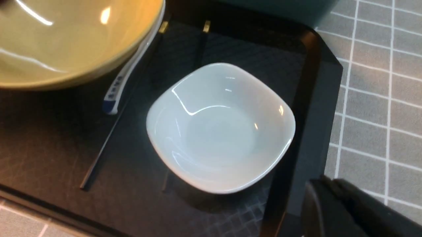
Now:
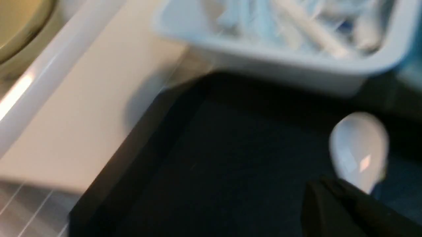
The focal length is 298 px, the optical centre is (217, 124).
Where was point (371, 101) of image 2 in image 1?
out of view
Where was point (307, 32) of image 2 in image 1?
out of view
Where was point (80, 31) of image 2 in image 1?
out of view
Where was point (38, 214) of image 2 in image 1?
out of view
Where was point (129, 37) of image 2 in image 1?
out of view
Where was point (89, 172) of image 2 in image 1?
out of view
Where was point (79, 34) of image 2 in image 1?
out of view
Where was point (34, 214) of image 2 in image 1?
out of view
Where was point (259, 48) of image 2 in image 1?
out of view
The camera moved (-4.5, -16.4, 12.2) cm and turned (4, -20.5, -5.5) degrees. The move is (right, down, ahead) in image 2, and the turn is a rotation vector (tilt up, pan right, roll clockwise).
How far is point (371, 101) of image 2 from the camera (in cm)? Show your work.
Same point in image 1: out of view, so can't triangulate
Depth ≈ 29.2 cm
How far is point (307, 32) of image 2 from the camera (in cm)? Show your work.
Same point in image 1: out of view, so can't triangulate
Depth ≈ 28.2 cm
